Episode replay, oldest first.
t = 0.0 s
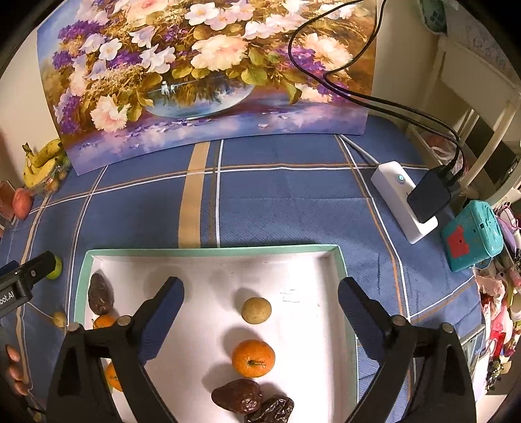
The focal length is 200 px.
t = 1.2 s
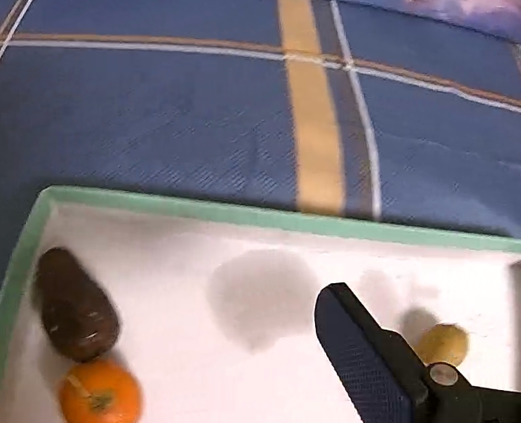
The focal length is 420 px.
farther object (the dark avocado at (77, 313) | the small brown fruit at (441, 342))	small brown fruit
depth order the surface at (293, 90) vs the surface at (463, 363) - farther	surface at (293, 90)
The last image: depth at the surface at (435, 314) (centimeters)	21.5
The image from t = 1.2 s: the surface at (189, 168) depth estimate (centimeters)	21.6
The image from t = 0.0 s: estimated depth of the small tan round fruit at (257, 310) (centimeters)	15.6
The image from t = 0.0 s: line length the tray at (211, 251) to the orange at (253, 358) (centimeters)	10.1
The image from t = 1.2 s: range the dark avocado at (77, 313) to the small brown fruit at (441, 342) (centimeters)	16.9
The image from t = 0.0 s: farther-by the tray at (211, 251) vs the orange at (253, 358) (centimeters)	5.0
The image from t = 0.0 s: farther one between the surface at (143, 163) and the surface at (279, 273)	surface at (143, 163)
